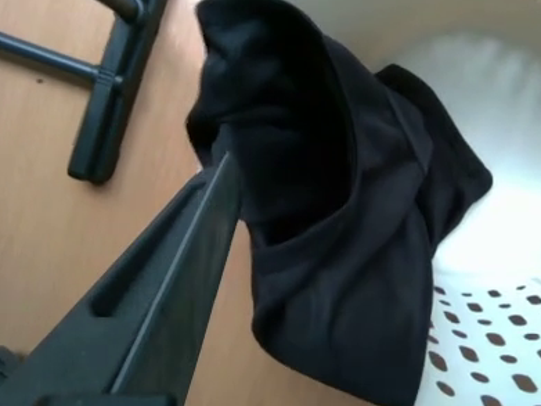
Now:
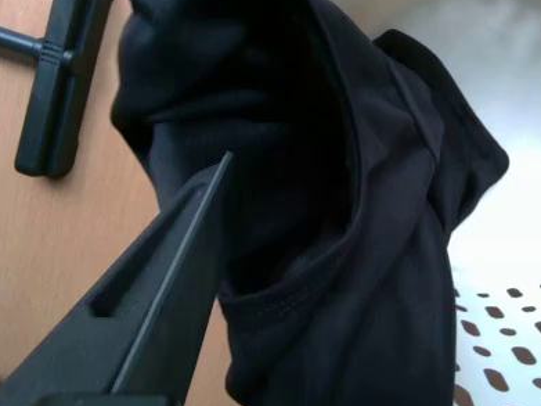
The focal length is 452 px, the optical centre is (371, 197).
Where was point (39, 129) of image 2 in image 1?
[90, 140]
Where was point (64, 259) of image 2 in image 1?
[100, 255]
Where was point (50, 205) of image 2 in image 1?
[92, 207]
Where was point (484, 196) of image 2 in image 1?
[471, 209]
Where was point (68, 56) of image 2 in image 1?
[119, 79]
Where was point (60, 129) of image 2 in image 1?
[106, 141]
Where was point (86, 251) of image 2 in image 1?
[119, 248]
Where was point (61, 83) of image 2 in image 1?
[111, 103]
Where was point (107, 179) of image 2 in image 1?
[142, 186]
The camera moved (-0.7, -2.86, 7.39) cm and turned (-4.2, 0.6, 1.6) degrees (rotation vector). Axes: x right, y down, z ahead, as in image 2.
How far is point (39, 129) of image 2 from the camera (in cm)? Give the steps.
Same point in image 1: (90, 140)
Lens distortion: small
Without the rotation = (90, 140) rotated by (4.2, -0.6, -1.6) degrees = (78, 114)
Parallax in x = 78 - 39 = 39 px
Pixels from centre = 78 - 371 = -293 px
Depth = (focal length * move right - pixels from centre * move ahead) / parallax = (452 * (-0.7) - (-293) * 7.39) / 39 = (-316.4 - (-2165.27)) / 39 = 1848.87 / 39 = 47.4 cm
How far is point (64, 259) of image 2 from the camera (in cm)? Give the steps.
Same point in image 1: (100, 255)
Lens distortion: small
Without the rotation = (100, 255) rotated by (4.2, -0.6, -1.6) degrees = (97, 229)
Parallax in x = 97 - 64 = 33 px
Pixels from centre = 97 - 371 = -274 px
Depth = (focal length * move right - pixels from centre * move ahead) / parallax = (452 * (-0.7) - (-274) * 7.39) / 33 = (-316.4 - (-2024.86)) / 33 = 1708.46 / 33 = 51.8 cm
